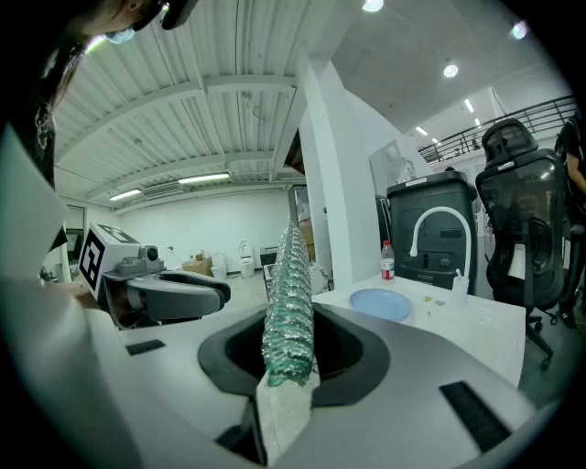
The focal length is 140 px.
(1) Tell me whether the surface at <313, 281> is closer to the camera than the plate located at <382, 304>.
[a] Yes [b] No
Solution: [b]
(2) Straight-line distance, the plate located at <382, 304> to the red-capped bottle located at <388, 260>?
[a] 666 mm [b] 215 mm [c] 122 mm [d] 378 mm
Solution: [b]
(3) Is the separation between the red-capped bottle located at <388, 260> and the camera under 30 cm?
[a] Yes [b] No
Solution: [b]
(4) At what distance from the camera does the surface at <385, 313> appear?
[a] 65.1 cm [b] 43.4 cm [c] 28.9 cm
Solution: [b]
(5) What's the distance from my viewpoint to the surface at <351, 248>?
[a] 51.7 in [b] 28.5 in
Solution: [b]
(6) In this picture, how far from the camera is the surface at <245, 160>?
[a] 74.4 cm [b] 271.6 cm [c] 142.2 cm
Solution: [b]
